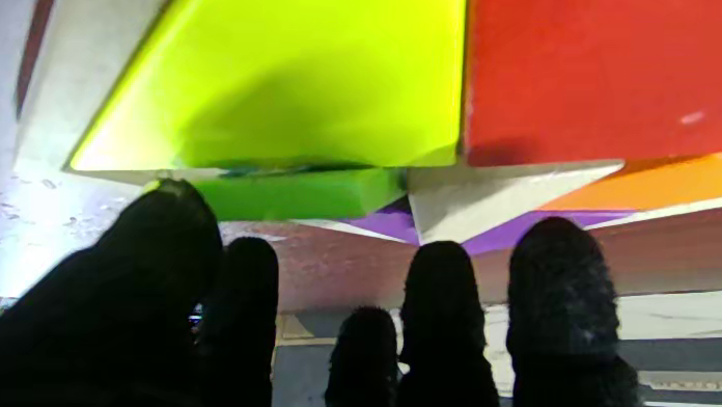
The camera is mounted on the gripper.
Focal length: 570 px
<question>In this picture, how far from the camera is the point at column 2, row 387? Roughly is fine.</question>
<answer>Looks like 61 mm.</answer>
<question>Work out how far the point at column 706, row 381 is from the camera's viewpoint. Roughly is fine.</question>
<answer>Maybe 449 mm.</answer>
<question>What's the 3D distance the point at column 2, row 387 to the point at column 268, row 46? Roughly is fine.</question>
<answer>It's about 55 mm.</answer>
